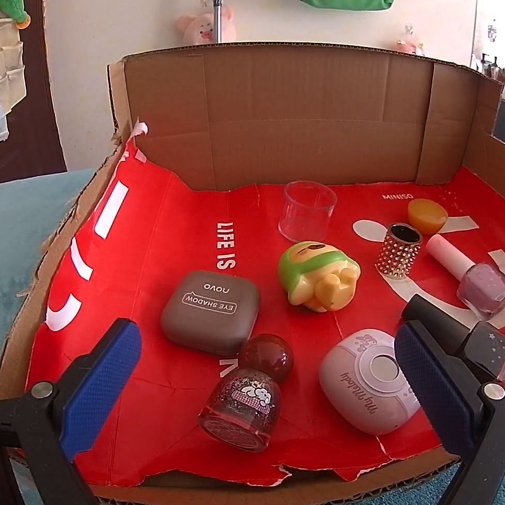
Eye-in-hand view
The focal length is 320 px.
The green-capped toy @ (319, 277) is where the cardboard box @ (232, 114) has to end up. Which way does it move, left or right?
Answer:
Right.
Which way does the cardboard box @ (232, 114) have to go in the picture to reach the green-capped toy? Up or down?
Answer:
Down.
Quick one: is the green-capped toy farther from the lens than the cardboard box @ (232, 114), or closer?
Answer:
Closer.
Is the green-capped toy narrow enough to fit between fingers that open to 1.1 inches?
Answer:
No.
